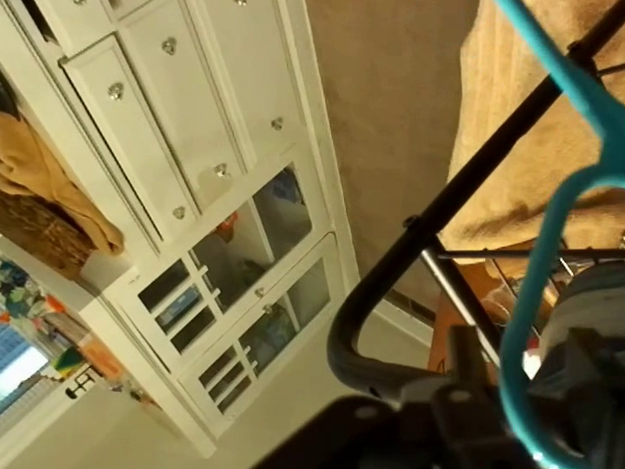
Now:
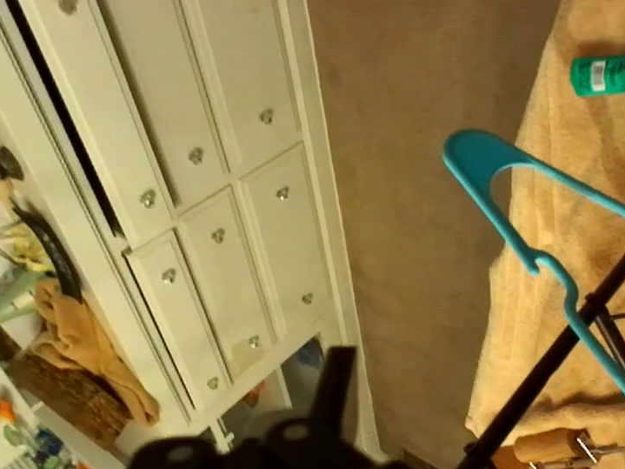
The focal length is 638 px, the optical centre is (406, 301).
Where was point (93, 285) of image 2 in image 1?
[29, 100]
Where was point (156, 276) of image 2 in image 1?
[101, 90]
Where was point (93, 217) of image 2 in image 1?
[18, 17]
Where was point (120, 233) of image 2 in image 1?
[51, 38]
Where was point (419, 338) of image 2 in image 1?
[398, 167]
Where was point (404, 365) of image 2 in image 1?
[383, 198]
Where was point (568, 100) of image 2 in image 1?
out of view
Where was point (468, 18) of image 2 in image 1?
out of view
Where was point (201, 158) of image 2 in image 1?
out of view
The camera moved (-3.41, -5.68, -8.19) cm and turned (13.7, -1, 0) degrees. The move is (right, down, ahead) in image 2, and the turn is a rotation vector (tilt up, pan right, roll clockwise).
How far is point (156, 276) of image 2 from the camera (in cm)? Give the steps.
In image 1: (101, 90)
Lens distortion: small
Corrected for the turn = (101, 90) rotated by (-13.7, 1, 0) degrees = (129, 251)
Parallax in x = 129 - 156 = -27 px
Pixels from centre = 129 - 406 = -277 px
Depth = (focal length · move right - pixels from centre · move ahead) / parallax = (638 · (-3.41) - (-277) · (-8.19)) / (-27) = (-2175.58 - 2268.63) / (-27) = -4444.21 / (-27) = 164.6 cm
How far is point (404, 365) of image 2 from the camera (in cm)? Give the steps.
In image 1: (383, 198)
Lens distortion: small
Corrected for the turn = (383, 198) rotated by (-13.7, 1, 0) degrees = (394, 352)
Parallax in y = 352 - 365 = -13 px
Pixels from centre = 352 - 301 = 51 px
Depth = (focal length · move down - pixels from centre · move ahead) / parallax = (638 · (-5.68) - 51 · (-8.19)) / (-13) = (-3623.84 - (-417.69)) / (-13) = -3206.15 / (-13) = 246.6 cm
